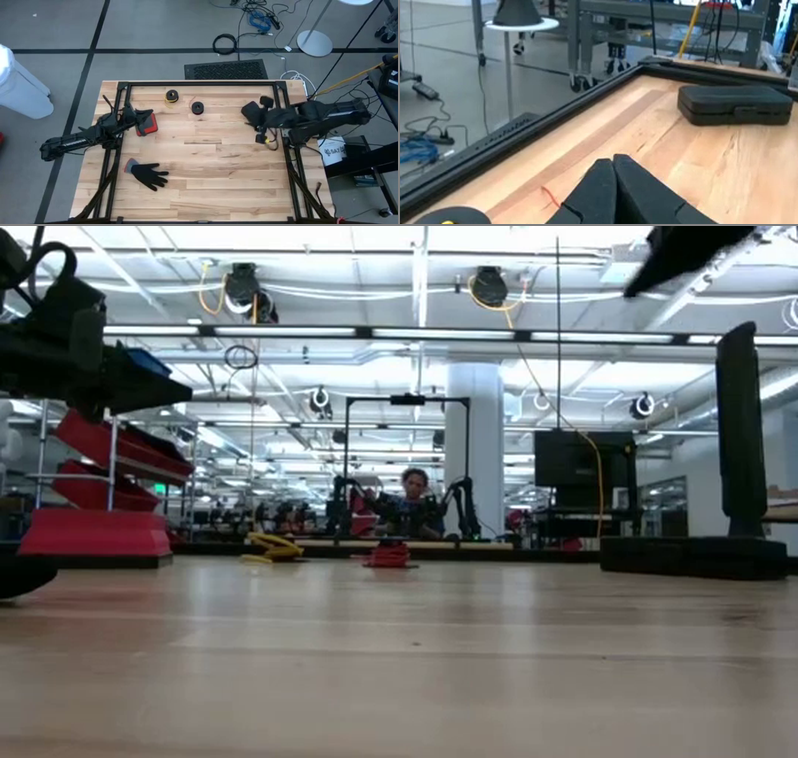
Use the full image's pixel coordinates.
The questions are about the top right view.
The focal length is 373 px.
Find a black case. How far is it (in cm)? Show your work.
Location: (734, 103)
Endpoints: (678, 104), (791, 104)
Size in the image = 791 - 678 = 113 px
True size ~ 16.7 cm
Depth = focal length * true size / size in the image = 373 * 16.7 / 113 = 55.1 cm
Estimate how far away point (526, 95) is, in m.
2.845
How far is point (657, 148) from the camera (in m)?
0.494
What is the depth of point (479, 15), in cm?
349.3
